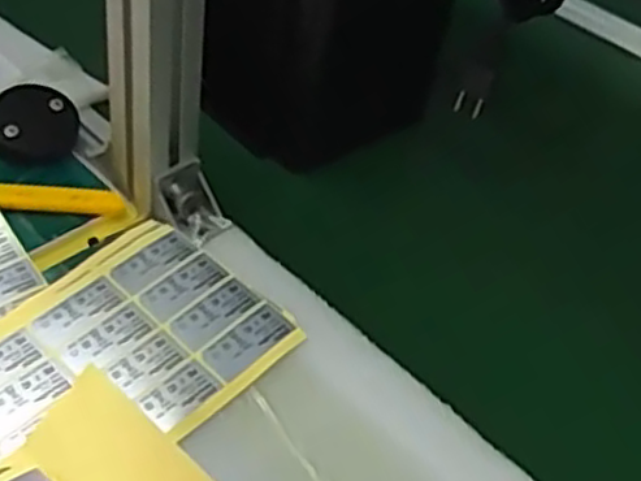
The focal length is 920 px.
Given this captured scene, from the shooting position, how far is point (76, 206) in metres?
0.572

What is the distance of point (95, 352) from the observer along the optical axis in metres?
0.494

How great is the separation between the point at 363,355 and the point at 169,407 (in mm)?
109

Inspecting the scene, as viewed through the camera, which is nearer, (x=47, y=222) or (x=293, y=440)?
(x=293, y=440)

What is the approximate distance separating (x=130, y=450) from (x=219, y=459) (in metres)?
0.045

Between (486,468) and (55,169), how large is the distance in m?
0.330

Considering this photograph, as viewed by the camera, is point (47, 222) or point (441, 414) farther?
point (47, 222)

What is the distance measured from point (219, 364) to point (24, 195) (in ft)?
0.580

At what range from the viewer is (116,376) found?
0.483 metres

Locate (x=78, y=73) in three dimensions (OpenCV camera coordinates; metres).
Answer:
(-0.178, -0.123, 0.656)

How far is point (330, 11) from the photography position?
1.958ft

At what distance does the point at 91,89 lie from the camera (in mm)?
657

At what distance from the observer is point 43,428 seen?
45.2 cm

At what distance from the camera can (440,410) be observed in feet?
1.613

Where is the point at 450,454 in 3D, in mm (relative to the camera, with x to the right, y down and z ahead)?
(63, 106, 474)

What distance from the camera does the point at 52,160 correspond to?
1.983ft

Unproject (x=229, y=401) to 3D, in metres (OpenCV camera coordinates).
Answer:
(-0.049, 0.084, 0.484)

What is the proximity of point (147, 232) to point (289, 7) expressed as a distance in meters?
0.172

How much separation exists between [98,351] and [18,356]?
4.3cm

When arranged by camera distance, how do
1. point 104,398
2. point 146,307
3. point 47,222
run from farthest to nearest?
point 47,222
point 146,307
point 104,398

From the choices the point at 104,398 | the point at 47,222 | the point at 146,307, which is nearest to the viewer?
the point at 104,398

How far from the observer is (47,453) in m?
0.442

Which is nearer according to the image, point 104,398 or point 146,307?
point 104,398
